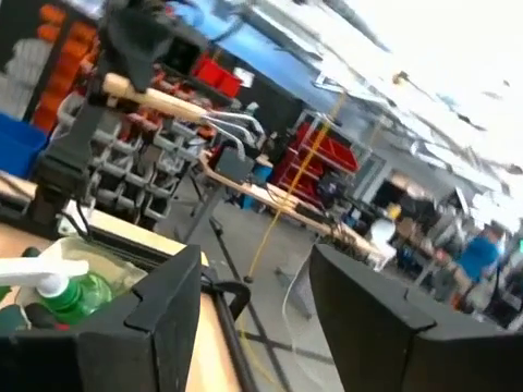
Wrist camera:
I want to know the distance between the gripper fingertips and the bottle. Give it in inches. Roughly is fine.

11 in.

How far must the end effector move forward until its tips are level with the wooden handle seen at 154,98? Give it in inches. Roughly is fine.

10 in.

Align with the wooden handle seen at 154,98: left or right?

Left.

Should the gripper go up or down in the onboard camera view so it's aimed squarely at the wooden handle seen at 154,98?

Up.

